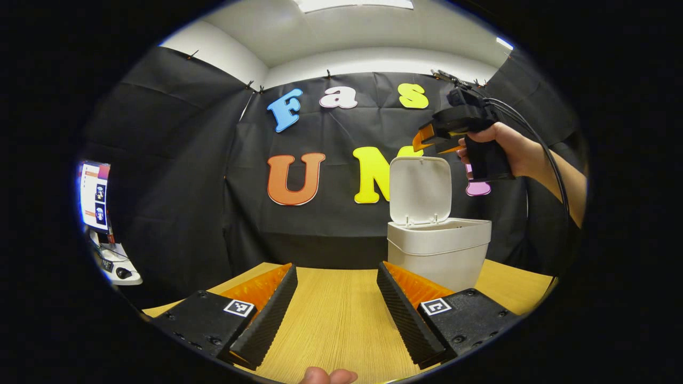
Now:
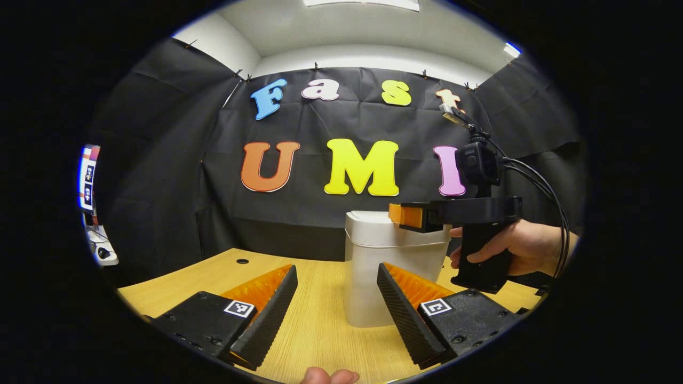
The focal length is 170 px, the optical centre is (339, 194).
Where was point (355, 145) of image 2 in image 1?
[381, 152]
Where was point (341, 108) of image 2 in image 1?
[362, 115]
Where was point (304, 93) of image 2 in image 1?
[322, 102]
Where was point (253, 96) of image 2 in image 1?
[269, 108]
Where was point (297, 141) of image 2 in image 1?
[322, 152]
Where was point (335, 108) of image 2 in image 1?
[355, 115]
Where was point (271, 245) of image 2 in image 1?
[304, 257]
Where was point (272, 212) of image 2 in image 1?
[303, 224]
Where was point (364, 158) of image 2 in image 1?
[391, 165]
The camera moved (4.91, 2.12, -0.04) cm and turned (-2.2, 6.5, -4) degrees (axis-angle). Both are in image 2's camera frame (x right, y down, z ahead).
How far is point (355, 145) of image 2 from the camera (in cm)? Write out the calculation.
In image 1: (381, 152)
Lens distortion: too large to triangulate
Depth ≈ 74.6 cm
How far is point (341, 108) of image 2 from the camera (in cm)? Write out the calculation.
In image 1: (362, 115)
Lens distortion: too large to triangulate
Depth ≈ 75.8 cm
